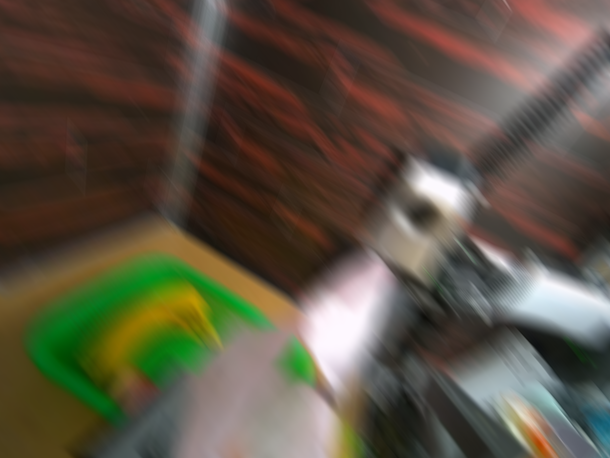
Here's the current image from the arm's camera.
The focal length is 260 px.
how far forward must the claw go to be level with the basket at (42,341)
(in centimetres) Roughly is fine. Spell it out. Nineteen centimetres
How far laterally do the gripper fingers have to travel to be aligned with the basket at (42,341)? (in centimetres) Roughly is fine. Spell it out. Left: thirty-four centimetres
